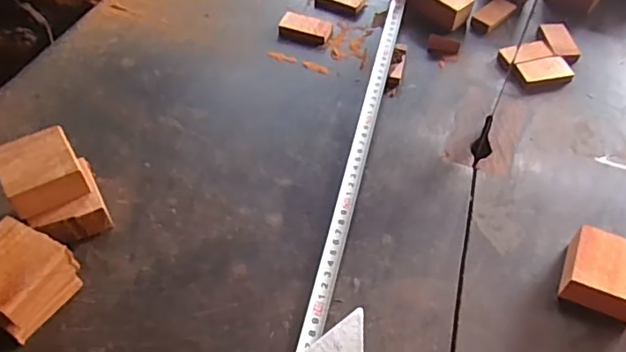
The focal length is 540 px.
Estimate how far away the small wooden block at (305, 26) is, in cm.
59.2
